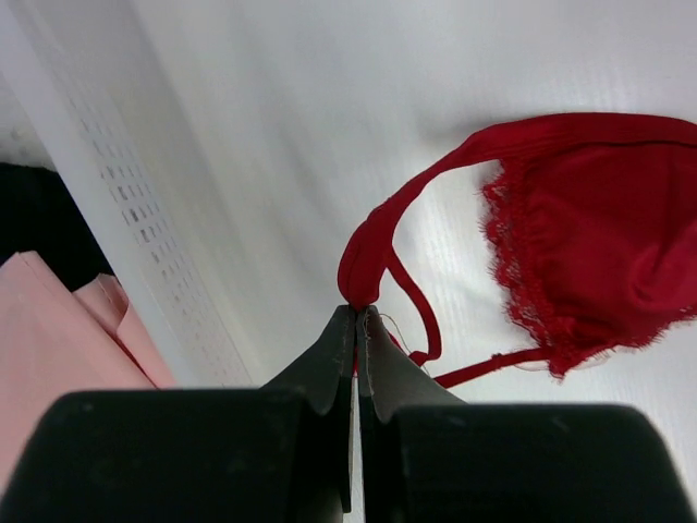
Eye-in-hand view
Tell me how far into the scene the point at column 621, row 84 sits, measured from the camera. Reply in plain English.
Looking through the camera, the point at column 621, row 84 is about 21.8 centimetres away.
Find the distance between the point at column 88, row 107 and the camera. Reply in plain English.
The point at column 88, row 107 has a depth from the camera of 17.2 centimetres.
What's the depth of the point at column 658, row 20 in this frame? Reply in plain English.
The depth of the point at column 658, row 20 is 20.8 centimetres.
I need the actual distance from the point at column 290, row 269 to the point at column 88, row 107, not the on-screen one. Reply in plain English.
The vector from the point at column 290, row 269 to the point at column 88, row 107 has a length of 13.4 centimetres.
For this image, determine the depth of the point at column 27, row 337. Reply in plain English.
The camera's distance to the point at column 27, row 337 comes out to 22.9 centimetres.
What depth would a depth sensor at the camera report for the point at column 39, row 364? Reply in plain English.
The range from the camera to the point at column 39, row 364 is 23.2 centimetres.
